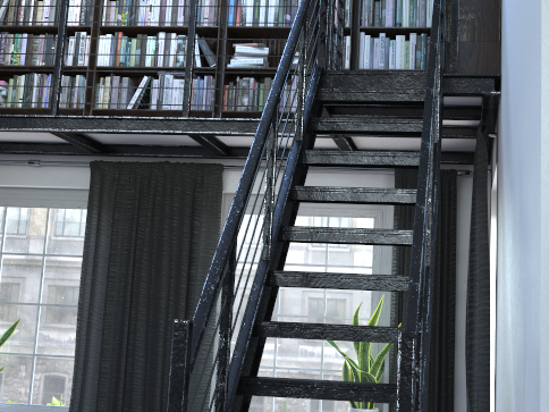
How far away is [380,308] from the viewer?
246 inches

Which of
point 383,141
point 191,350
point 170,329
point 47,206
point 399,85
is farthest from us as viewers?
point 47,206

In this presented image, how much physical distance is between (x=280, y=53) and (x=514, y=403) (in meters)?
4.34

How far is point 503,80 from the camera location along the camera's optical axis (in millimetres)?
4344

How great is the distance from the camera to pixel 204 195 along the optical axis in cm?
680

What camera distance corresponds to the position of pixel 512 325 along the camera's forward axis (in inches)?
125

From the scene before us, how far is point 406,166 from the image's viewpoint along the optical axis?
4194 mm

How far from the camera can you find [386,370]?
656 centimetres

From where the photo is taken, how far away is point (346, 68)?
6.54m

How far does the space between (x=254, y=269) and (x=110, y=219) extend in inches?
40.8

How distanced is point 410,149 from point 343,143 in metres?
0.65

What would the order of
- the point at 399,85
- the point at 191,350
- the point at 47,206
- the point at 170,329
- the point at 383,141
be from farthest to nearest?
the point at 47,206
the point at 170,329
the point at 383,141
the point at 399,85
the point at 191,350

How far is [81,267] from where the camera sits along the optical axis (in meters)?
7.17

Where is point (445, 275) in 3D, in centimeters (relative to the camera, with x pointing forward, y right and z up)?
(642, 109, -44)

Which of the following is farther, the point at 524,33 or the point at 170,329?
the point at 170,329

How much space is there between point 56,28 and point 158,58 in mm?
793

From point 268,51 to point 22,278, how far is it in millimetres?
2375

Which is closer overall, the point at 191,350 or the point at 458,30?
the point at 191,350

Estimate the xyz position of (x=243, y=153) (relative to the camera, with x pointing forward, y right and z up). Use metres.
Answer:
(6.85, -0.21, 0.36)

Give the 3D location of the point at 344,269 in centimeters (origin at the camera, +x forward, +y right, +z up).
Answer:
(683, 47, -42)

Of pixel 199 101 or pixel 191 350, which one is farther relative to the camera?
pixel 199 101

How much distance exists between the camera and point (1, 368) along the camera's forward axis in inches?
277

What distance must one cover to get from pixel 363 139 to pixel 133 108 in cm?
163
